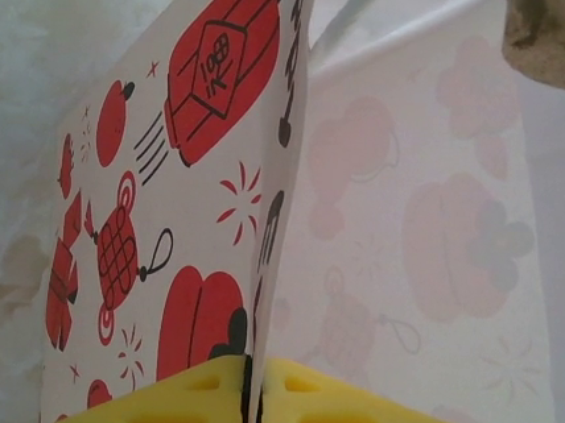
- Depth-wise, which is further back, pixel (69, 136) or pixel (69, 40)?
= pixel (69, 40)
- Pixel (218, 98) vs pixel (32, 146), which is nearer the lens?
= pixel (218, 98)
- Can you measure pixel (29, 65) to pixel (69, 136) (m)? Number only.
= 0.065
- What's the depth to pixel (50, 219) (m)? Number only.
= 0.294
- Please verify whether the lens is less than 0.72 m from pixel (29, 65). Yes or no?
= Yes
- Tell me the distance from the viewpoint to pixel (28, 310). (in m) Number only.
= 0.280
